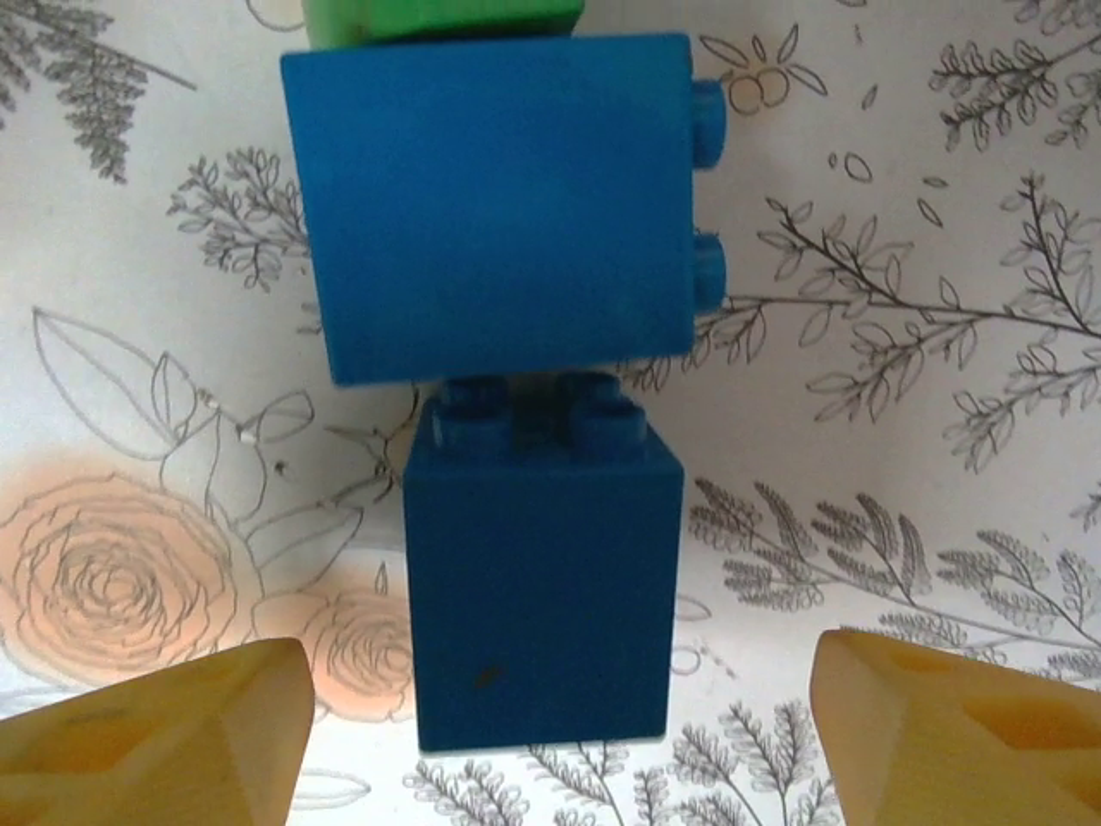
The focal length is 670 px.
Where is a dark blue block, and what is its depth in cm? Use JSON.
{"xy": [542, 603], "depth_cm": 7.9}
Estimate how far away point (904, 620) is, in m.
0.123
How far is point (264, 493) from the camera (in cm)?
10.4
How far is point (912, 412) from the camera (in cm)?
11.1
